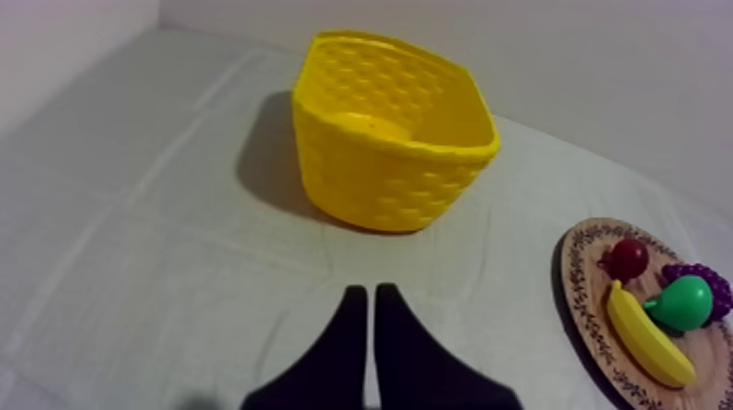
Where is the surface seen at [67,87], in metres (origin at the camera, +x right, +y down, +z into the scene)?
(-0.396, -0.160, 0.439)

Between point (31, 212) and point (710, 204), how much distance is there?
1.17 meters

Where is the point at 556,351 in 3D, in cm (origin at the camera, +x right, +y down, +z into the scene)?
(17.3, 13.0, 34.0)

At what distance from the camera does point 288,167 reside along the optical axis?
43.7cm

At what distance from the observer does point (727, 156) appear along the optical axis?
0.65 meters

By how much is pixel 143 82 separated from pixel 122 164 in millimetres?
188

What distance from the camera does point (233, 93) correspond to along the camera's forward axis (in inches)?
20.74

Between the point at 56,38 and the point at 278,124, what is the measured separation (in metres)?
0.32

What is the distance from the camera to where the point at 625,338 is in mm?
360

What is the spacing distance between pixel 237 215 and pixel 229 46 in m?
0.41

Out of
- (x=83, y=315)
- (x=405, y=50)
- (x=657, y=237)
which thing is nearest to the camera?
(x=83, y=315)

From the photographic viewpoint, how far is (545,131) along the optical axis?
27.45 inches

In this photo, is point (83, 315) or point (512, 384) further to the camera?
point (512, 384)

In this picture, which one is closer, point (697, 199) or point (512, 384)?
point (512, 384)

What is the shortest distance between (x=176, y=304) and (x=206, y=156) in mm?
185

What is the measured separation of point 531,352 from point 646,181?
0.59m

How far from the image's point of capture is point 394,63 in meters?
0.50

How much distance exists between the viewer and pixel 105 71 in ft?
1.62

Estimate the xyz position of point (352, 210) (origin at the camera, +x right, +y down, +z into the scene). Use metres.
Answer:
(-0.012, 0.002, 0.373)

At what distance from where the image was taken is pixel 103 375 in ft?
0.71

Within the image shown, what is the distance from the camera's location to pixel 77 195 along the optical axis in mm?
321

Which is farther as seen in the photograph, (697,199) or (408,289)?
(697,199)

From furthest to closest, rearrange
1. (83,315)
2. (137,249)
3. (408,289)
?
(408,289), (137,249), (83,315)
